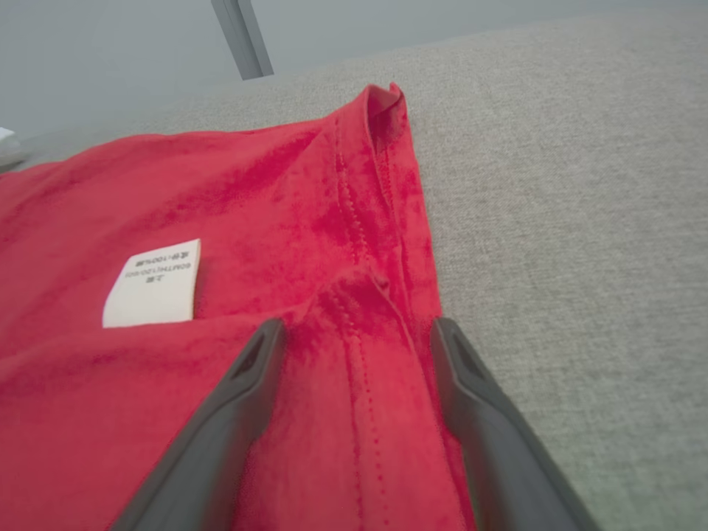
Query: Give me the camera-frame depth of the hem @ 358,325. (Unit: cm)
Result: 9.8 cm.
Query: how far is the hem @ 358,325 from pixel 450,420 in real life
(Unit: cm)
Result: 3.4 cm.
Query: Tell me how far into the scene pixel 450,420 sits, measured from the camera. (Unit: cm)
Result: 7.9 cm.
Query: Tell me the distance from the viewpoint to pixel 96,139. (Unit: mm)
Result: 251 mm.
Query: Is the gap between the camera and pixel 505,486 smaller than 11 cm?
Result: Yes.
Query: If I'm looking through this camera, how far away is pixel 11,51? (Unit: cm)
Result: 57.7 cm.
